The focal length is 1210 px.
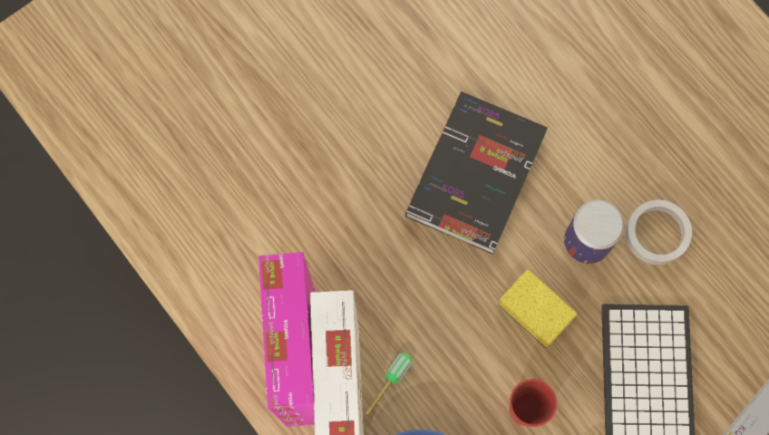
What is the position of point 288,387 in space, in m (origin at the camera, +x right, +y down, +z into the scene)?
(-0.120, 0.213, 1.522)

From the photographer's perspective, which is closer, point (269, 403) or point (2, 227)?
point (269, 403)

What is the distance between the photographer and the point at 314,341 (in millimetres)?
1538

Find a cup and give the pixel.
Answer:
(532, 403)

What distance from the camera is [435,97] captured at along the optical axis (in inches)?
75.93

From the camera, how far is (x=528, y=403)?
1.80 m

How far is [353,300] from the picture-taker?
1.55 meters

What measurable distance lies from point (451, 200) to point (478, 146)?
0.320ft

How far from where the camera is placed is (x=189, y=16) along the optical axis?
1.97 metres

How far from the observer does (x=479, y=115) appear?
6.209 ft

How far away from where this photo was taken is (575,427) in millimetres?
1799

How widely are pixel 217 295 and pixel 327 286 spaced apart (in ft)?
0.56

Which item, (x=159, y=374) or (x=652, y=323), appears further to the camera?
(x=159, y=374)

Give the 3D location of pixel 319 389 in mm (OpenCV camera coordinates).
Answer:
(-81, 216, 1523)

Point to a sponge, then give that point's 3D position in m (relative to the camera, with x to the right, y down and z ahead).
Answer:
(537, 308), at (0.227, 0.135, 1.804)

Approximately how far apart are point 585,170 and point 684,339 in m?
0.30

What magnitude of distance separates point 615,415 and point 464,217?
0.37 meters

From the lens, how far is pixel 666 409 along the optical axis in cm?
178.8

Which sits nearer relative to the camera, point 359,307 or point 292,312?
point 292,312
